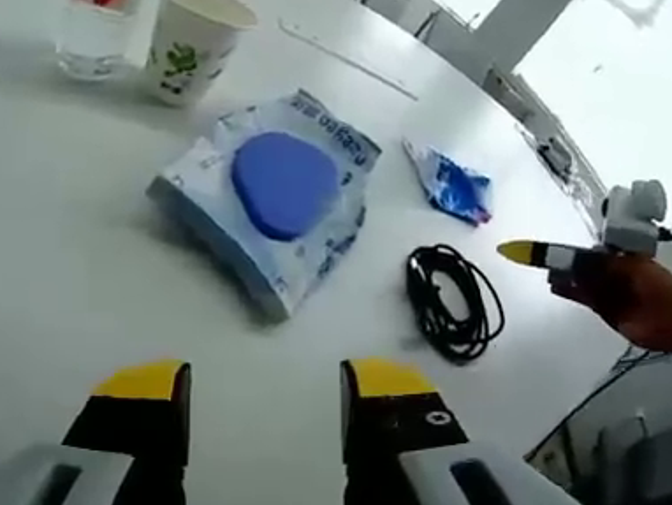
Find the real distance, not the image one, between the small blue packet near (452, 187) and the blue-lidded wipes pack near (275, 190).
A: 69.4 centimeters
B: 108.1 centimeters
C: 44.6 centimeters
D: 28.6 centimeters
D
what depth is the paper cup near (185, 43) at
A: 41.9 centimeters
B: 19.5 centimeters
B
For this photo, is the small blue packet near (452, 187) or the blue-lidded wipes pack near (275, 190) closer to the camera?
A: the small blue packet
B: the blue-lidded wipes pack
B
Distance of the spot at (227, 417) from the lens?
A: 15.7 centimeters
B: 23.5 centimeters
A
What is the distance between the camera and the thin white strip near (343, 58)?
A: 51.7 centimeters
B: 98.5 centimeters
A
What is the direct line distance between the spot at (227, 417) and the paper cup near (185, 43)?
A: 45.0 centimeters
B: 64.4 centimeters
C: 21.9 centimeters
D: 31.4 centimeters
C
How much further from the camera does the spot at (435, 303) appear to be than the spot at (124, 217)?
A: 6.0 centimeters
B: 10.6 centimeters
B
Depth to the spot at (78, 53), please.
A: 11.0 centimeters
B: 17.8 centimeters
B
